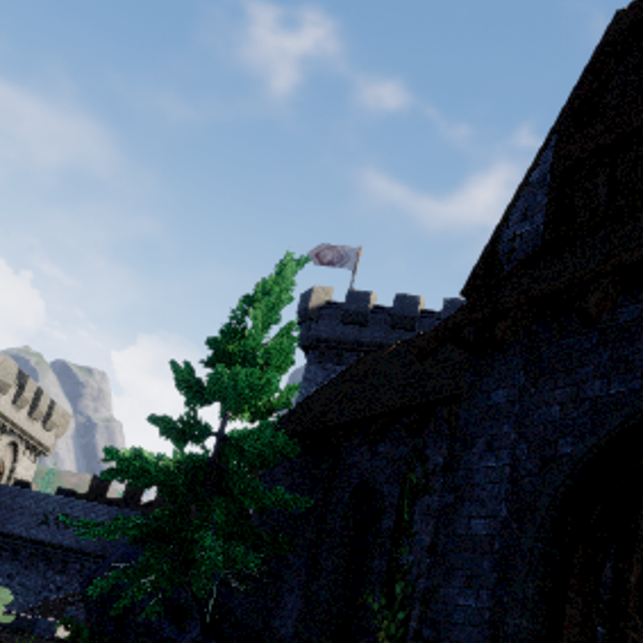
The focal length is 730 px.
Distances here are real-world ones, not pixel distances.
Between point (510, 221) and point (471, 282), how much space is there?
0.89m

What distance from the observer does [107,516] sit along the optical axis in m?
38.0

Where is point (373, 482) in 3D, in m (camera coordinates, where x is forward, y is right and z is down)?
(14.87, 1.09, 3.42)

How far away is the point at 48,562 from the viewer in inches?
1486

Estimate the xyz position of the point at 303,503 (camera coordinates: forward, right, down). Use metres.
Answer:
(15.24, -0.38, 3.95)

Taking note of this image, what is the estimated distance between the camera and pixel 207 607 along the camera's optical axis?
15395 millimetres

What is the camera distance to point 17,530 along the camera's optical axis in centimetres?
3841

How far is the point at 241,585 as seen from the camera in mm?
16691

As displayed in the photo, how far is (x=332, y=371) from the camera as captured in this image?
3749 centimetres

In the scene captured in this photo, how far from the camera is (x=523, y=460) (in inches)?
294

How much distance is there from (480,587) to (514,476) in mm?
1198

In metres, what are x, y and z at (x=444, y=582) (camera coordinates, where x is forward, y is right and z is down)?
(7.63, 1.33, 2.86)

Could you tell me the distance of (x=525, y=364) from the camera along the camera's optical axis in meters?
8.03

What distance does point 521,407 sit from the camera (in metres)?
7.83

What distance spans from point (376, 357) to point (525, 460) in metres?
12.3
